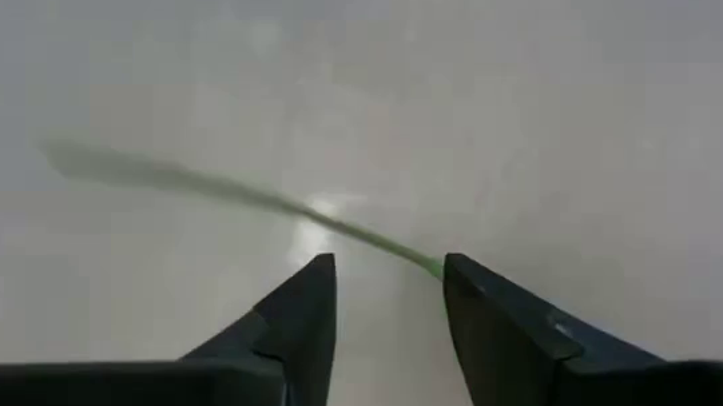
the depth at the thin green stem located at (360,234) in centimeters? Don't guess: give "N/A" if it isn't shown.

about 18.6 centimeters

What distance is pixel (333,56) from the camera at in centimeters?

about 19.8 centimeters

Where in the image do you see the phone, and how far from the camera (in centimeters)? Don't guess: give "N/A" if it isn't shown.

N/A

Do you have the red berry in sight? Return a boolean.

false

